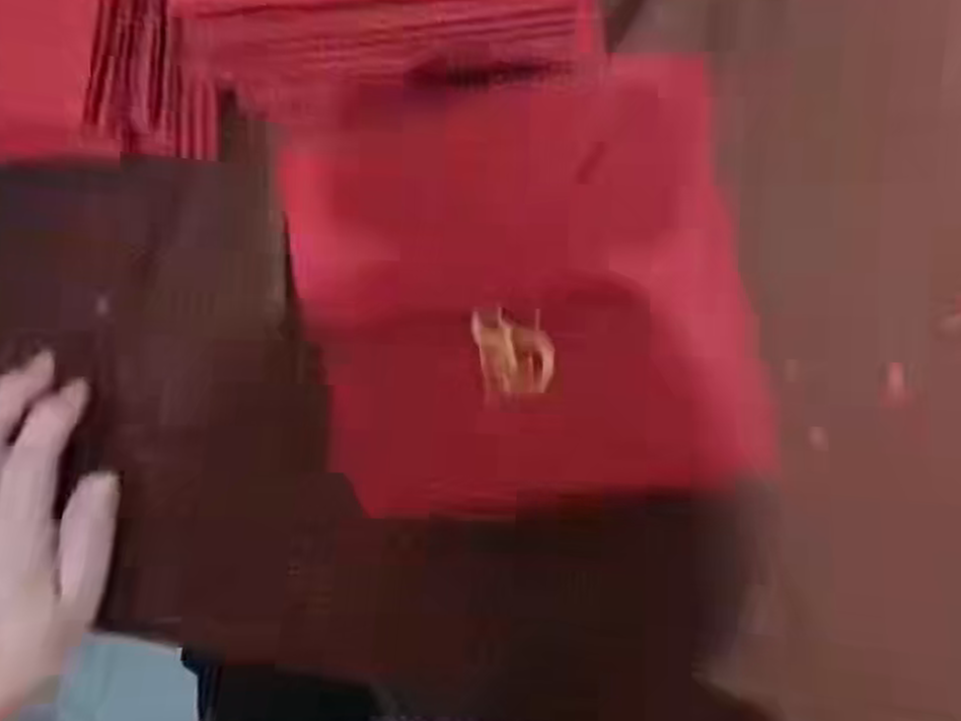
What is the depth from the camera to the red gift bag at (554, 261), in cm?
29.2
